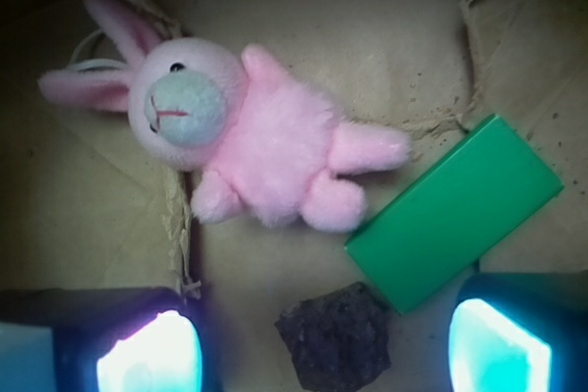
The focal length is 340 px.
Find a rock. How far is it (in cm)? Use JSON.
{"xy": [332, 333], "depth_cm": 10.8}
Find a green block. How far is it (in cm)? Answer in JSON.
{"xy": [489, 182], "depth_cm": 9.7}
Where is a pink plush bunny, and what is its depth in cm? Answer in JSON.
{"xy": [270, 140], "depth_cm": 9.1}
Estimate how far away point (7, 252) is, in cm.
12.9
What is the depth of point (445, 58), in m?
0.115
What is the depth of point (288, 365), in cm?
12.4
